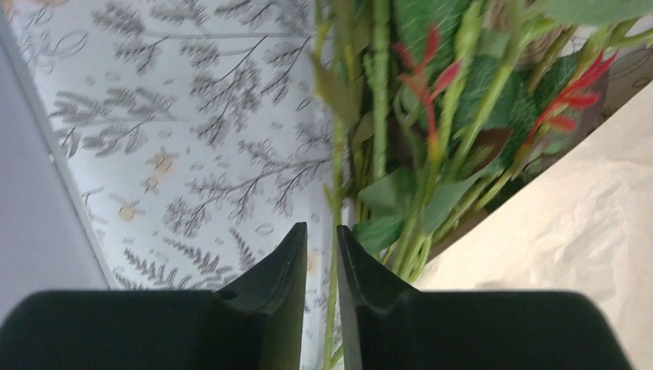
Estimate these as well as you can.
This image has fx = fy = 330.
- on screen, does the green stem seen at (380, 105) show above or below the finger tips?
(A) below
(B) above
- (B)
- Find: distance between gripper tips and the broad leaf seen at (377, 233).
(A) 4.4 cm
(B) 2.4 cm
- (B)
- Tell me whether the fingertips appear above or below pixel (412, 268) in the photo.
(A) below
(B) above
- (B)
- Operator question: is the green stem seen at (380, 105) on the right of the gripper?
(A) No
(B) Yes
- (B)
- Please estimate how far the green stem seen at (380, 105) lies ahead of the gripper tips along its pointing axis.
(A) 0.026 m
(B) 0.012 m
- (A)
